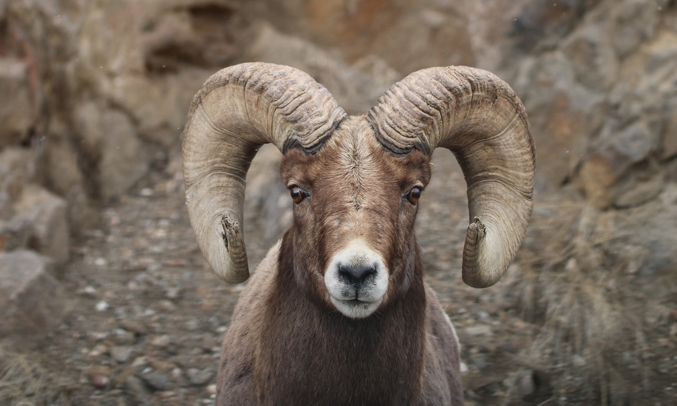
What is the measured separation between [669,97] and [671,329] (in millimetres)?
3403

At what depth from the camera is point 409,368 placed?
4.27 metres

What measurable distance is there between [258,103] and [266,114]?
9 centimetres

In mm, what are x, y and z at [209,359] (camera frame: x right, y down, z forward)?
(-1365, 1657, 6935)

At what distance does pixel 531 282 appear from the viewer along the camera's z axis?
25.7 feet

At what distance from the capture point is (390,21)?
1308 cm

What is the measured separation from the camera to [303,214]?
4.11 meters

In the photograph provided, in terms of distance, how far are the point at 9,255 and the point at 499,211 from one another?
557cm

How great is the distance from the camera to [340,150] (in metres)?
3.99

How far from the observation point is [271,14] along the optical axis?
12.7m

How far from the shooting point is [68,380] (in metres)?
6.37

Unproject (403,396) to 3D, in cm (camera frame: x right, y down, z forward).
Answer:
(43, 126, 426)

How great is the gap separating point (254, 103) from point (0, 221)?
4.67m

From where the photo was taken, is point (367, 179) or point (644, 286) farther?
point (644, 286)

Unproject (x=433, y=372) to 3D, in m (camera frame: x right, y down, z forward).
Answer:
(0.71, 1.26, 4.87)

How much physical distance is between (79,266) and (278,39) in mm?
6106

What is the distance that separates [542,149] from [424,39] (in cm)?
398

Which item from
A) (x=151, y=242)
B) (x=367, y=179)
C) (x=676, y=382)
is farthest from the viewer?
(x=151, y=242)

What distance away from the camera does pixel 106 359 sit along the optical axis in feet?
22.3

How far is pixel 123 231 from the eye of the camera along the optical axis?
9756 mm

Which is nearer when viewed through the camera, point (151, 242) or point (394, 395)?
point (394, 395)

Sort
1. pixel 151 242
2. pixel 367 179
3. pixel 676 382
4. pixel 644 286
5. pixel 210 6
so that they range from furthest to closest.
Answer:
pixel 210 6 → pixel 151 242 → pixel 644 286 → pixel 676 382 → pixel 367 179

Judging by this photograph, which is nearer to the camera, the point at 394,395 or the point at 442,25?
the point at 394,395
